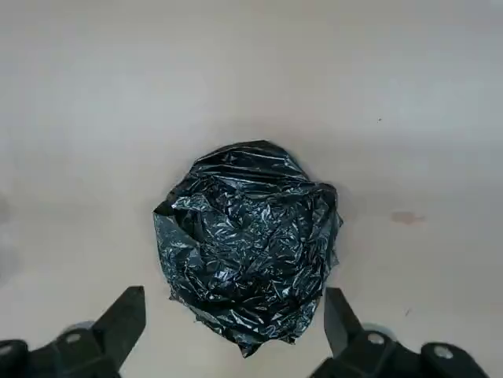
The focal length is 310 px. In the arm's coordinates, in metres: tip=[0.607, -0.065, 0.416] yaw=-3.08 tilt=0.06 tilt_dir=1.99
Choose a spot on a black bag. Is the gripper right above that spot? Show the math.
Black bag: at (247, 230)
Spot straight below the gripper: (247, 183)
Gap right in the image ≈ -0.002 m
Gap up in the image ≈ -0.091 m
Image right, in the arm's axes = (cos(yaw), sin(yaw)) = (cos(-3.08), sin(-3.08)) = (-0.998, -0.062)
Image up, in the arm's axes = (-sin(yaw), cos(yaw)) = (0.062, -0.998)
Move = gap right · image right + gap up · image up = -0.002 · (-0.998, -0.062) + (-0.091) · (0.062, -0.998) = (-0.004, 0.091) m
New position = tip + move = (0.607, -0.065) + (-0.004, 0.091) = (0.603, 0.026) m
Distance to move = √((-0.004)² + 0.091²) = 0.091 m
Lined up (within 0.02 m)? 0.091 ≥ 0.02, so no
